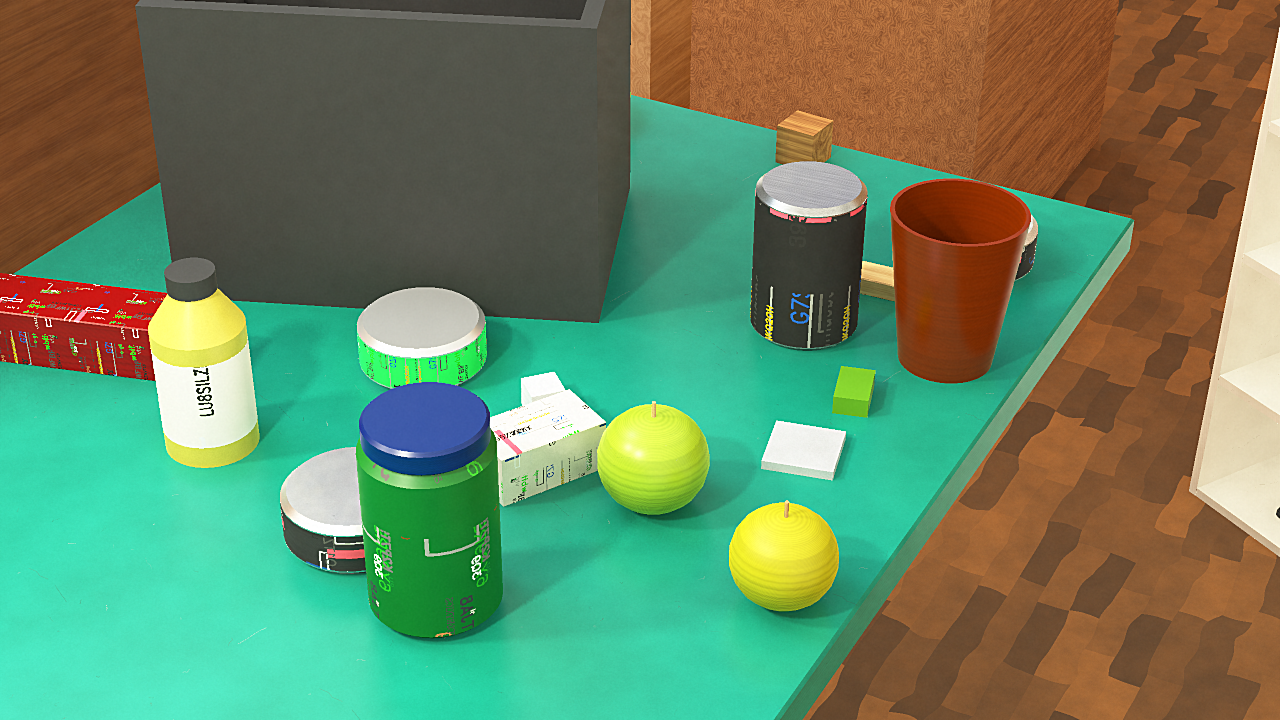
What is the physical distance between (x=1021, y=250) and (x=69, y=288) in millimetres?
630

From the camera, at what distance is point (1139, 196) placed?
341.4cm

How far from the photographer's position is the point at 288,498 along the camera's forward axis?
115.2 centimetres

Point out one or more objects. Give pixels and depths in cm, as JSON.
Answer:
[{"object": "bottle", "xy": [202, 369], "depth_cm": 119.7}]

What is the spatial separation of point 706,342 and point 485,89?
0.753ft

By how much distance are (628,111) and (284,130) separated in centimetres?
28.8

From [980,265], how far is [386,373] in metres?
0.388

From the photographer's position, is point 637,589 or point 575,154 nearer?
point 637,589

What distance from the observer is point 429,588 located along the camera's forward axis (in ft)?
3.533

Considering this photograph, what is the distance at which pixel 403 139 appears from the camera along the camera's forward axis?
1317 millimetres

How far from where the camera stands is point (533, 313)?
1.381 m

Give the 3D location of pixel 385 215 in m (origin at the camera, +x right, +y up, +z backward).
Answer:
(-0.173, 0.098, -1.350)

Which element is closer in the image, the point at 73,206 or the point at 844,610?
the point at 844,610

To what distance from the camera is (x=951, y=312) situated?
50.45 inches

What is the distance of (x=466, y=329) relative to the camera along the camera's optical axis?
1.306 metres

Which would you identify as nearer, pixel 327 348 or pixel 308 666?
pixel 308 666

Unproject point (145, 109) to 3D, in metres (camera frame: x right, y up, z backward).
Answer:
(-0.441, 0.224, -1.778)

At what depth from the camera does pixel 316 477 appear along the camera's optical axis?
46.05 inches
